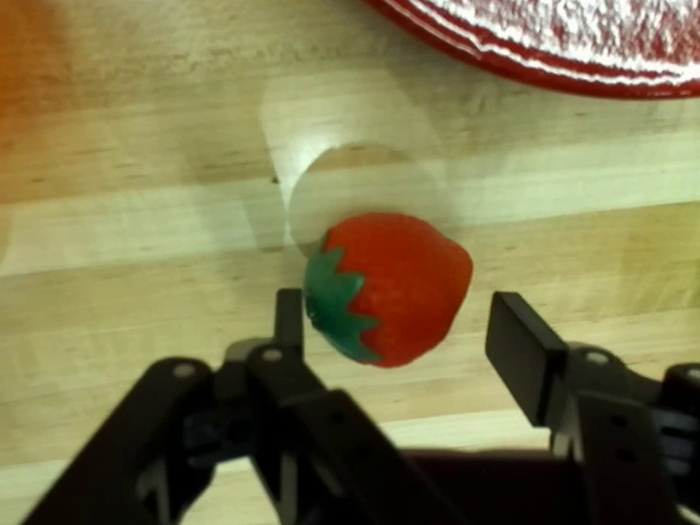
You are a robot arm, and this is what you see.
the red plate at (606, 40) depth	12.6 centimetres.
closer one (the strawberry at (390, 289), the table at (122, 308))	The strawberry.
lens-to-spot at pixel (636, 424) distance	9.8 centimetres.
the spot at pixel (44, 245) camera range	16.1 centimetres.
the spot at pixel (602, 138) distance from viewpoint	16.9 centimetres.
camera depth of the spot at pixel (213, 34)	13.2 centimetres.
